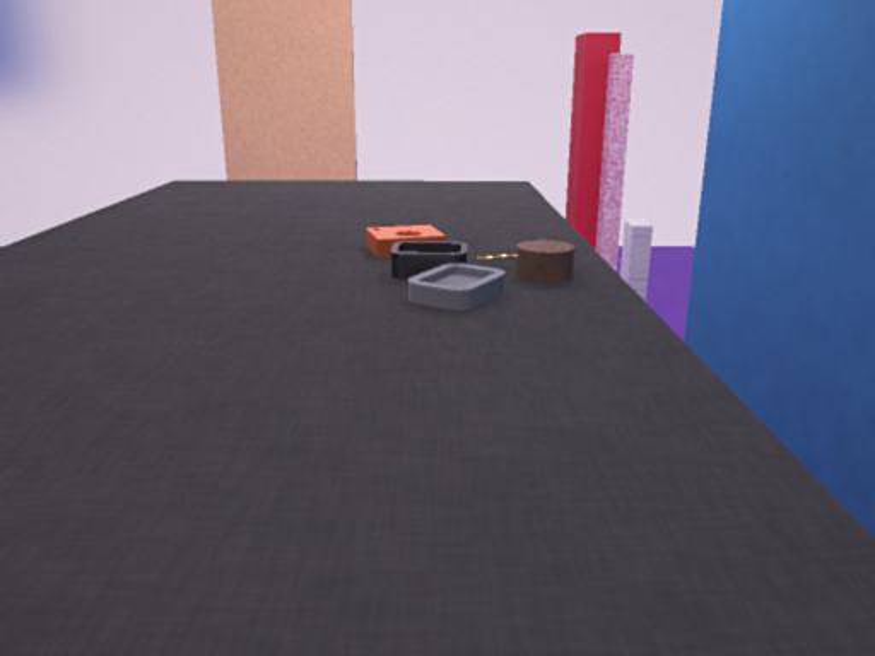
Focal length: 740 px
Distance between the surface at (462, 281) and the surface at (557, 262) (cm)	9
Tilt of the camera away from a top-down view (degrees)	72
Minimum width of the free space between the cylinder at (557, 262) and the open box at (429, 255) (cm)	5
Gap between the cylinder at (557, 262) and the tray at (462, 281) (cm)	4
